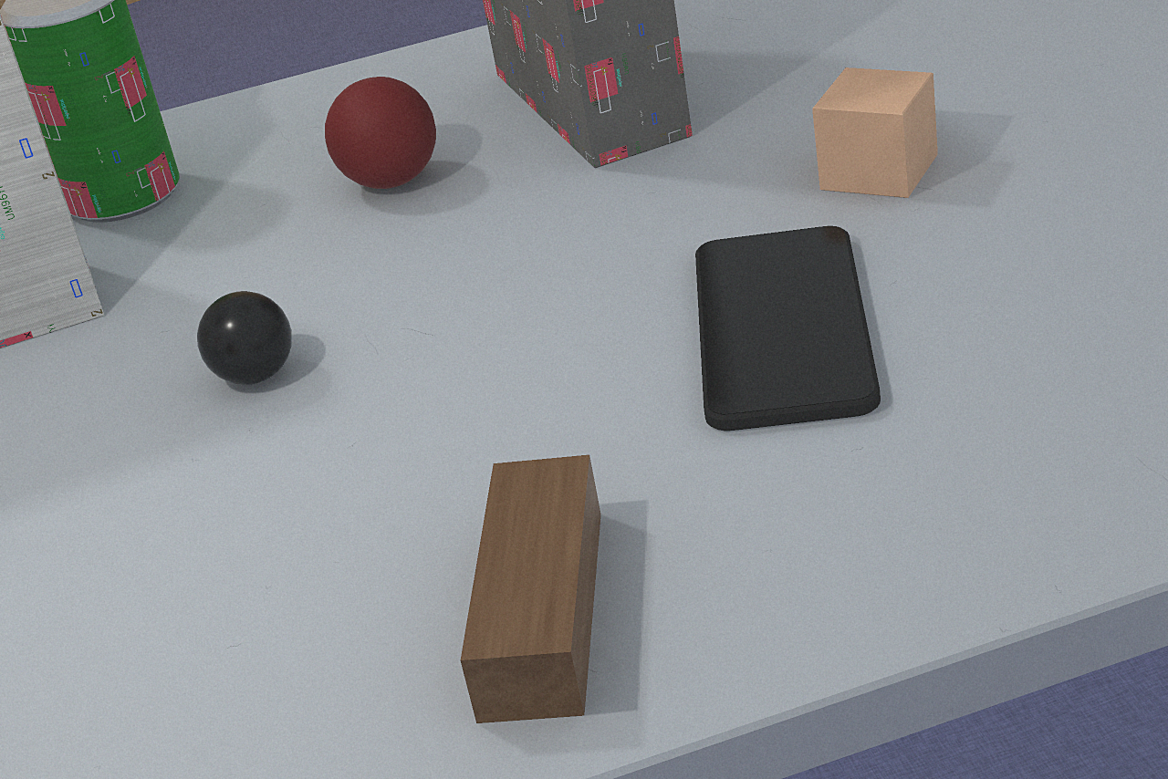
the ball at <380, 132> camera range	95.8 cm.
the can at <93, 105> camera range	97.7 cm.
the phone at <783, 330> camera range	80.3 cm.
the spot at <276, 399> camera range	83.7 cm.
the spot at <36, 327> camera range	91.7 cm.
